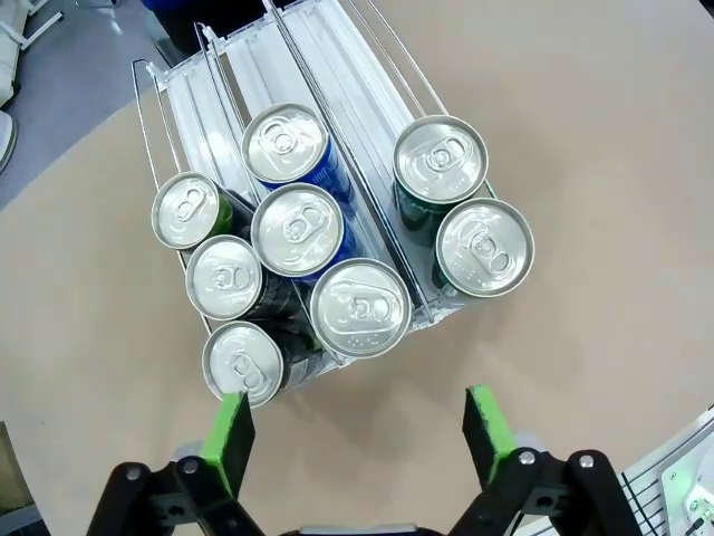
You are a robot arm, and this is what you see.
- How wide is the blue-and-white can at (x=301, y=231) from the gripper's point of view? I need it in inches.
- 2.0 in
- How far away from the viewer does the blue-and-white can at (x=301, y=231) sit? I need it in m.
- 0.213 m
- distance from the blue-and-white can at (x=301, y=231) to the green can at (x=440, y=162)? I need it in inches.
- 3.3 in
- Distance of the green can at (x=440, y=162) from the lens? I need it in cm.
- 20.7 cm
